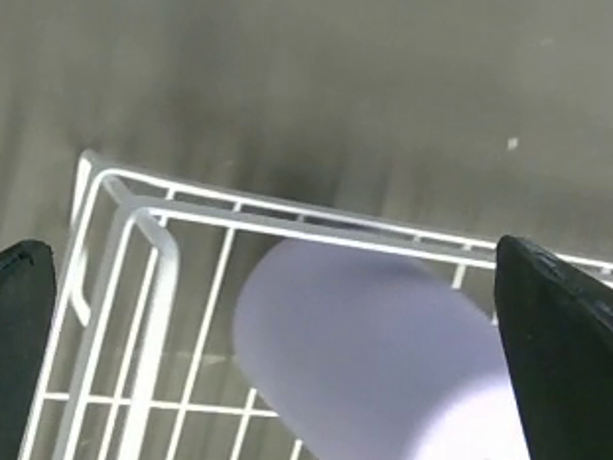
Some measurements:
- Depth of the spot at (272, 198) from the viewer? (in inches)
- ~13.2 in
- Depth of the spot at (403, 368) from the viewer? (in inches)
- ~9.2 in
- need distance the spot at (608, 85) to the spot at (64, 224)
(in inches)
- ~10.9 in
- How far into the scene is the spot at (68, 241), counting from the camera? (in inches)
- ~12.0 in
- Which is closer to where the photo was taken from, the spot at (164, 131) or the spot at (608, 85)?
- the spot at (164, 131)
